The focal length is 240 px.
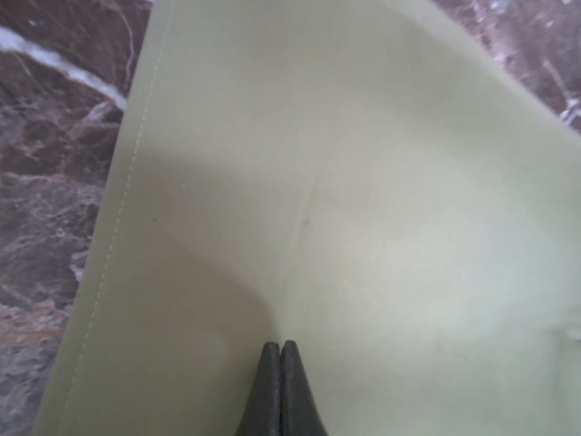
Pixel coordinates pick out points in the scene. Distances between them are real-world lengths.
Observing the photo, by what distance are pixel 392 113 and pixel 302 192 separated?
0.194 ft

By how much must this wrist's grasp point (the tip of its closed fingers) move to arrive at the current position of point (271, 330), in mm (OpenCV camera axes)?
(-3, -6, 10)

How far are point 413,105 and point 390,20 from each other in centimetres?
4.2

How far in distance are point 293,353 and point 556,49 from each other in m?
0.278

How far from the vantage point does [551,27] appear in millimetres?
191

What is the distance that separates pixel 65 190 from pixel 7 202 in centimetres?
1.7

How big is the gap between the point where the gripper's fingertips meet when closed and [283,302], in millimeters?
21

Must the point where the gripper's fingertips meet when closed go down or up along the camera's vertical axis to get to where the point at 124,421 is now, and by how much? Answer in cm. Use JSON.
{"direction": "down", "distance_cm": 2.1}

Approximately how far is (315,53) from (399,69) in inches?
1.87

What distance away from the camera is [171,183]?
0.095 m

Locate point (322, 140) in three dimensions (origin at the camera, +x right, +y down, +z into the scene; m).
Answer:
(0.014, -0.032, 0.108)

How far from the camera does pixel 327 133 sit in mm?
109

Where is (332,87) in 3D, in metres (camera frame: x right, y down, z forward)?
(0.019, -0.055, 0.111)

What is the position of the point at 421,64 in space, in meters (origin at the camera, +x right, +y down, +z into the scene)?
(0.070, -0.077, 0.135)

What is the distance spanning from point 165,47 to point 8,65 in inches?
2.06

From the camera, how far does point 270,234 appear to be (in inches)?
4.07

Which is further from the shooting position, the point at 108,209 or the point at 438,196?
the point at 438,196

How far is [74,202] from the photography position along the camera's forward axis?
0.086 meters

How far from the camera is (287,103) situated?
105 millimetres

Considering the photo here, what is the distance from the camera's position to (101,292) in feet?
0.287

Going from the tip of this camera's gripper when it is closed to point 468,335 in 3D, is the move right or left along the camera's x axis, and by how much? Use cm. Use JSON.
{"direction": "right", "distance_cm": 8.7}

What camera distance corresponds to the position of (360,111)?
0.114m

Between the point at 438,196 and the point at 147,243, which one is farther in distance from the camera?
the point at 438,196

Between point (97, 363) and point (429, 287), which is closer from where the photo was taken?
point (97, 363)

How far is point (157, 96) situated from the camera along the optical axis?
0.095m
